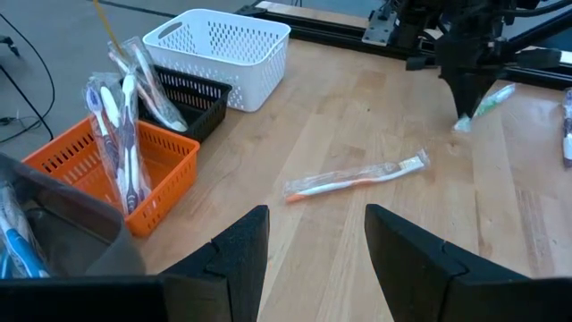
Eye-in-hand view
For the fingertips to be even with the orange bin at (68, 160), the arm must advance 21.6cm.
To bring the tool in line with the orange bin, nudge it left.
